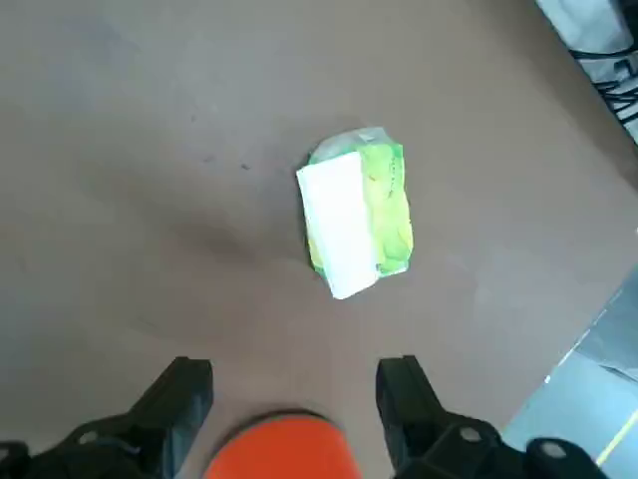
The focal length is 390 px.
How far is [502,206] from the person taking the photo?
47.1 cm

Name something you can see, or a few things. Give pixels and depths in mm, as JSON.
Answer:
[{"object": "tabletop", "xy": [131, 250], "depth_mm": 363}, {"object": "whole green pack", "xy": [378, 205], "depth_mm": 369}, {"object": "orange bin", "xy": [284, 450], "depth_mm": 405}]

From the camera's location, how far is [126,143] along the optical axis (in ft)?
1.100

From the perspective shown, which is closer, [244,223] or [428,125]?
[244,223]

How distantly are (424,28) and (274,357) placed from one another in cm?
38.3

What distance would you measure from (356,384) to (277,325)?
0.139 m

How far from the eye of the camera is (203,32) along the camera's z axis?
32.8 centimetres

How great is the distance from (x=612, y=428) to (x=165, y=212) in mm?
1563

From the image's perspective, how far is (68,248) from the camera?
13.65 inches

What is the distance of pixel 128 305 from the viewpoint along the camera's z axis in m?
0.376

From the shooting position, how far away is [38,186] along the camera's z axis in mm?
326

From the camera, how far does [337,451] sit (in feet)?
1.426

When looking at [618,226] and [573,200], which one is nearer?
[573,200]

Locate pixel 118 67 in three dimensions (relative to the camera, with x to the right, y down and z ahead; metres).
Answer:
(-0.170, -0.147, 0.318)

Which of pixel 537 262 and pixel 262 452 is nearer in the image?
pixel 262 452

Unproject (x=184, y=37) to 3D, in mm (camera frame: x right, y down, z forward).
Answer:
(-117, -175, 325)

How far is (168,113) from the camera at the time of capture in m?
0.338

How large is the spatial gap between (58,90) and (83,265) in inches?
5.98
